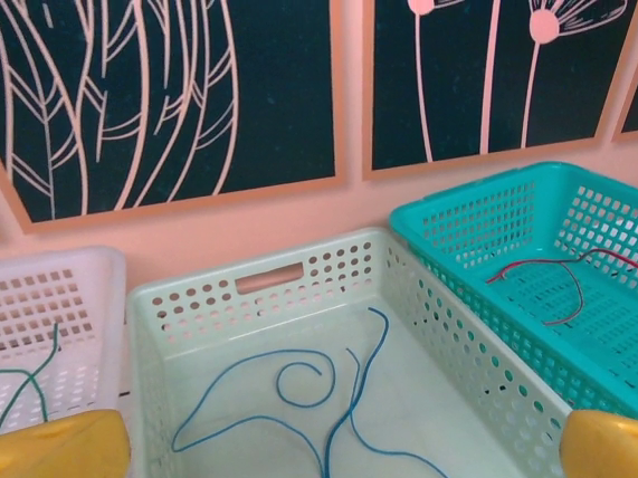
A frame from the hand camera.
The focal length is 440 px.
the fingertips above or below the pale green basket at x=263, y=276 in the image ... Below
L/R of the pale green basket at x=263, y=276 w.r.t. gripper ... Left
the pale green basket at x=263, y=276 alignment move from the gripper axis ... 7.5 centimetres to the left, 12.2 centimetres down
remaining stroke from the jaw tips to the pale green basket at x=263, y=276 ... 31.0 centimetres
